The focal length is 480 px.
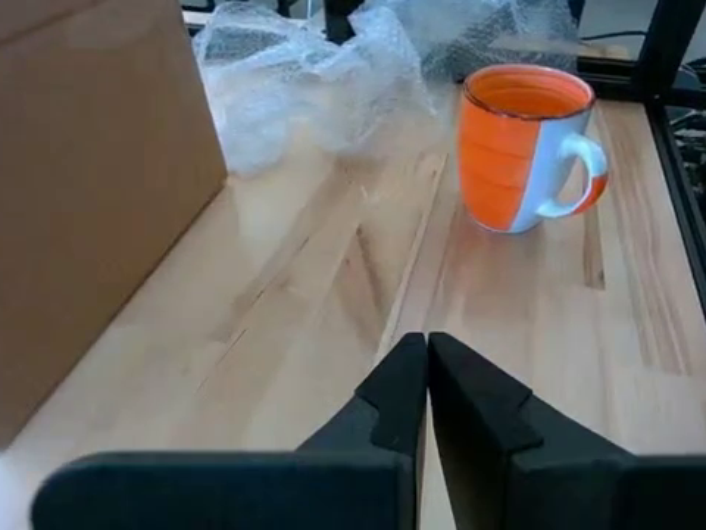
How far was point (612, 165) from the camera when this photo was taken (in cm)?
47.0

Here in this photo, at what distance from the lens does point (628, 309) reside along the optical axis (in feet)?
1.106

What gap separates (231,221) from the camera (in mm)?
415

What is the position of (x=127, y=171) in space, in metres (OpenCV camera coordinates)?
(-0.154, -0.064, 0.335)

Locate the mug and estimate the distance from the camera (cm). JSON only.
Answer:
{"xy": [519, 147], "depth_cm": 32.0}

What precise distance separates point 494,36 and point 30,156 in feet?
1.539

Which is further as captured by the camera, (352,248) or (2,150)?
(352,248)

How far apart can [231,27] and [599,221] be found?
45.2 cm

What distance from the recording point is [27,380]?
0.282m

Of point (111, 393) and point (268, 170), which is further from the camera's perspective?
point (268, 170)

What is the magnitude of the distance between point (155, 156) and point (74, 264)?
0.328ft

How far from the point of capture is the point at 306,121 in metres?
0.543

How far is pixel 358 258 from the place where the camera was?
38.0 centimetres

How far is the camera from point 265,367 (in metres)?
0.306

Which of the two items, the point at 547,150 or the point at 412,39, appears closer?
the point at 547,150

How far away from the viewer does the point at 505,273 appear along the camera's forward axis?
368 millimetres

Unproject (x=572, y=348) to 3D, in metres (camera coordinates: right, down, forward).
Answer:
(0.150, 0.057, 0.314)

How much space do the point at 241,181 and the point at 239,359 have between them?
0.673 ft
